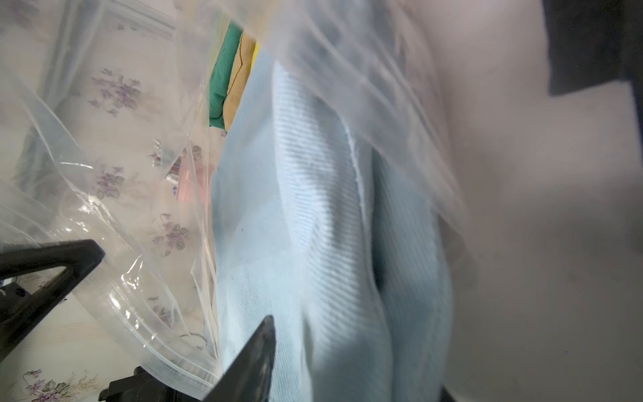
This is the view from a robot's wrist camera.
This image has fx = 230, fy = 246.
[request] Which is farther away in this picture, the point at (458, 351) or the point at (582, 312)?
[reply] Looks like the point at (458, 351).
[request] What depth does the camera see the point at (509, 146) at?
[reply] Around 87 mm.
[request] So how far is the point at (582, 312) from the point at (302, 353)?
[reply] Just about 92 mm.
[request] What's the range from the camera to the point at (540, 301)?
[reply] It's about 77 mm away.
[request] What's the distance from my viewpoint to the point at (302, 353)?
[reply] Looks like 86 mm.
